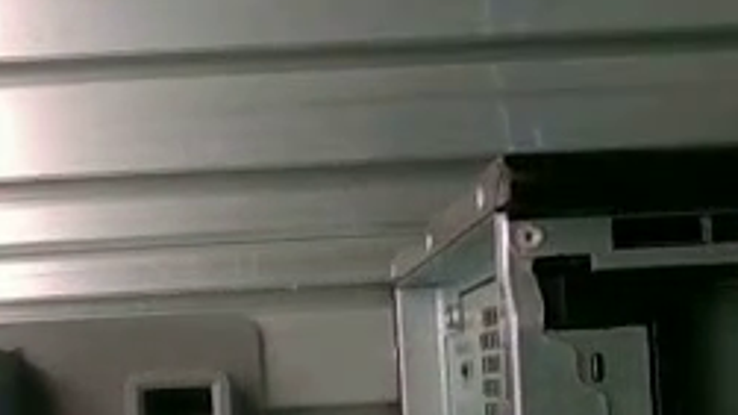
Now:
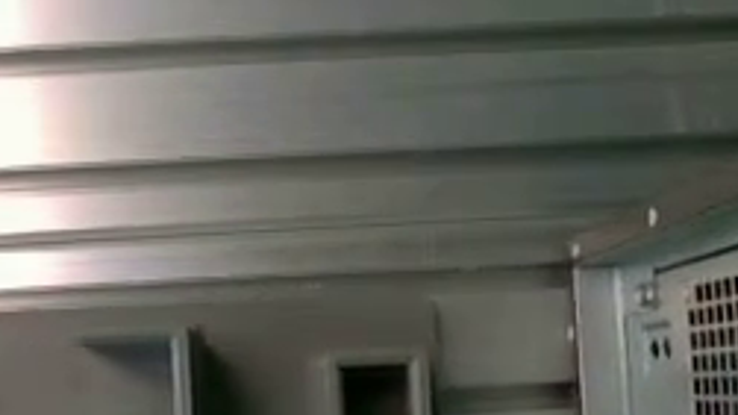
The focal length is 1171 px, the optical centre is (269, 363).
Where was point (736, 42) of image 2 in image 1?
[567, 60]
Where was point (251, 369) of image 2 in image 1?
[74, 390]
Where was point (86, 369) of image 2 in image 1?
out of view
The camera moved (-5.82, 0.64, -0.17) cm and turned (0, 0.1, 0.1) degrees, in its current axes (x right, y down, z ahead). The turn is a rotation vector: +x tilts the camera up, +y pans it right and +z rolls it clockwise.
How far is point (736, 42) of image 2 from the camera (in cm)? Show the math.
Match in image 1: (567, 60)
Lens distortion: small
With the camera's turn undone = (567, 60) rotated by (0, -0.1, -0.1) degrees = (564, 60)
Parallax in x = 564 - 736 = -172 px
Pixels from centre = 564 - 269 = 295 px
Depth = (focal length * move right - pixels from centre * move ahead) / parallax = (1171 * (-5.82) - 295 * (-0.17)) / (-172) = (-6815.22 - (-50.15)) / (-172) = -6765.07 / (-172) = 39.3 cm
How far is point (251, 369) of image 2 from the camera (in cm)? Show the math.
Match in image 1: (74, 390)
Lens distortion: small
With the camera's turn undone = (74, 390) rotated by (0, -0.1, -0.1) degrees = (72, 390)
Parallax in x = 72 - 251 = -179 px
Pixels from centre = 72 - 269 = -197 px
Depth = (focal length * move right - pixels from centre * move ahead) / parallax = (1171 * (-5.82) - (-197) * (-0.17)) / (-179) = (-6815.22 - 33.49) / (-179) = -6848.71 / (-179) = 38.3 cm
